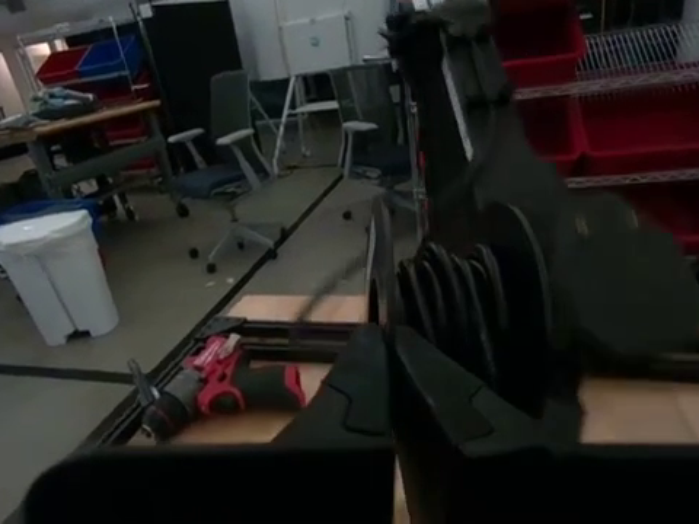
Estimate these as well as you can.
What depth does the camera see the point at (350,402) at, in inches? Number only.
2.7
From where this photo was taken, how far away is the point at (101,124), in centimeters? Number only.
361.4
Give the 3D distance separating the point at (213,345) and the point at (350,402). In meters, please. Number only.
0.580
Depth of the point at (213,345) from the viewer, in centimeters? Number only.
61.4
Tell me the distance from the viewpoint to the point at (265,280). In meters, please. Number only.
2.782
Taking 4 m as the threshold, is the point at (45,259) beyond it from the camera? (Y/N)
N
